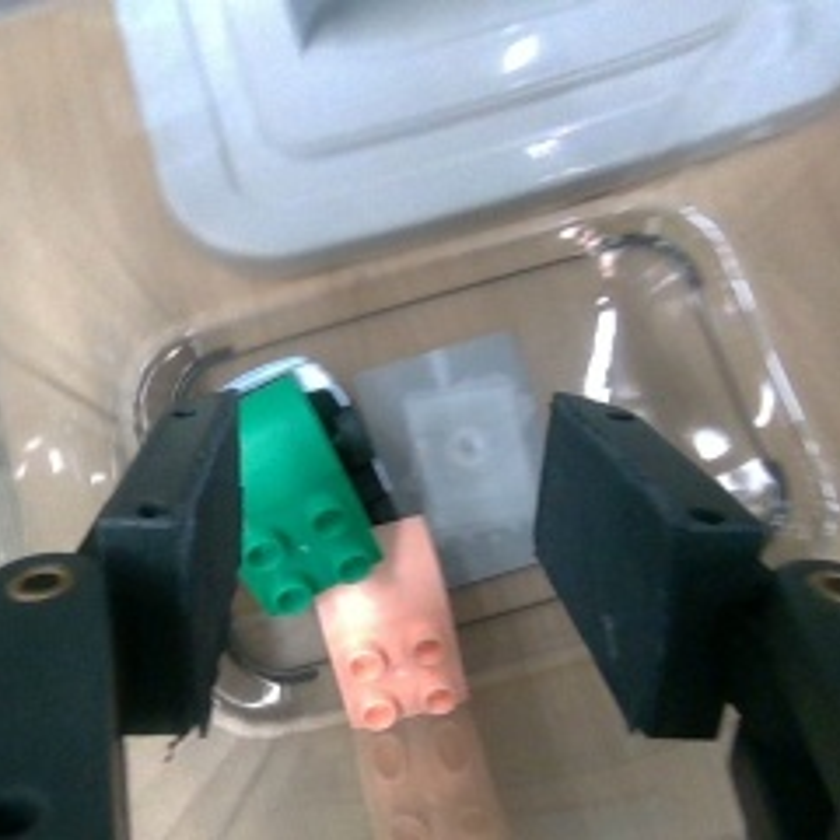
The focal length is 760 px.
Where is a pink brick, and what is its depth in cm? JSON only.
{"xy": [383, 614], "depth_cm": 19.1}
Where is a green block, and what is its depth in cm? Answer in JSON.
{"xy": [309, 551], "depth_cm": 18.0}
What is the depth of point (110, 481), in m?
0.239
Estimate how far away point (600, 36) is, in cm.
25.5
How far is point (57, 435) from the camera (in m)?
0.244
